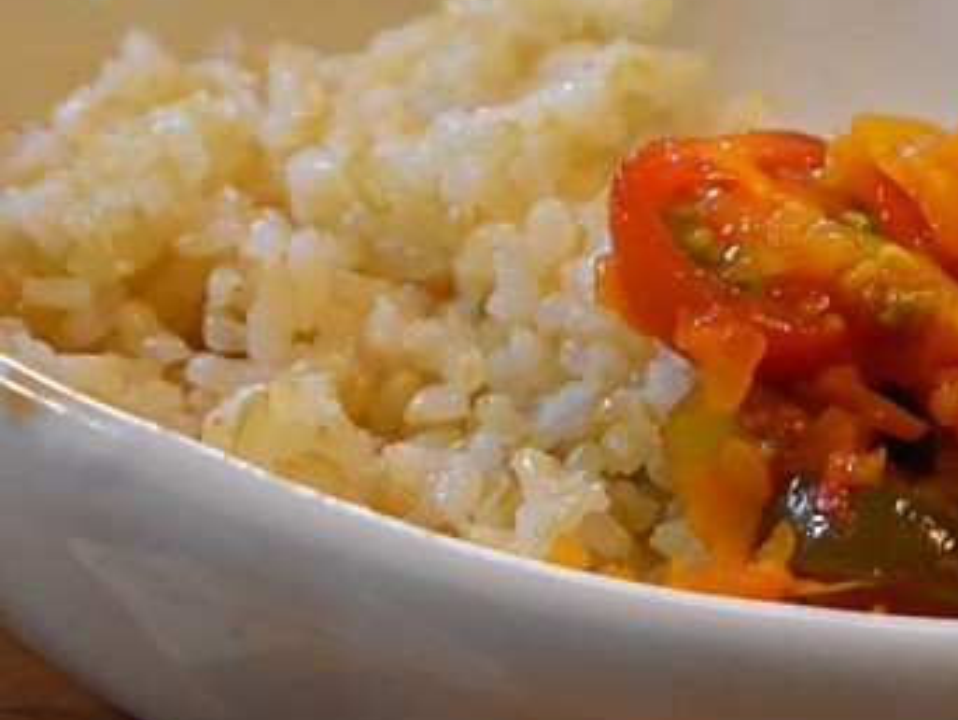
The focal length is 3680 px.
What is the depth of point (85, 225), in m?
0.335
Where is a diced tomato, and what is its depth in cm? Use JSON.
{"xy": [724, 250], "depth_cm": 31.3}
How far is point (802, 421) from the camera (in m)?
0.309
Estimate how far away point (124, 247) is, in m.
0.336
